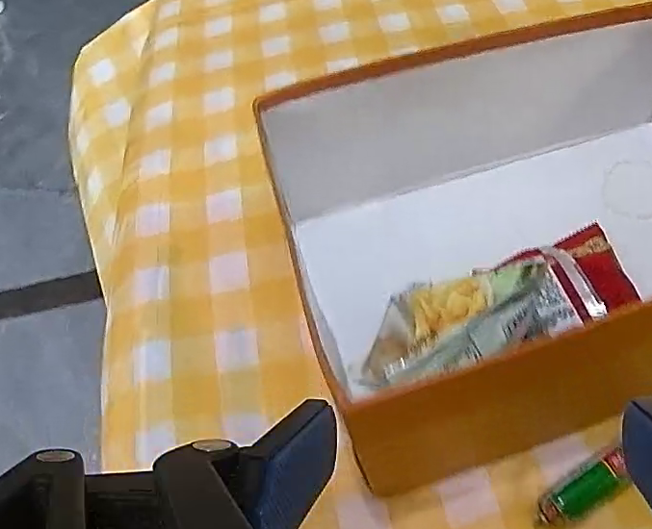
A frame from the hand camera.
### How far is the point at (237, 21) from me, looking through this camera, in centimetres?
68.9

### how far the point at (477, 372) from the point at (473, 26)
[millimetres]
434

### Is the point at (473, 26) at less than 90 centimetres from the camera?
Yes.

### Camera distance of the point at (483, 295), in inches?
14.1

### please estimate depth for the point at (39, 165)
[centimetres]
127.5

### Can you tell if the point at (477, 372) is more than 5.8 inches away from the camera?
Yes.

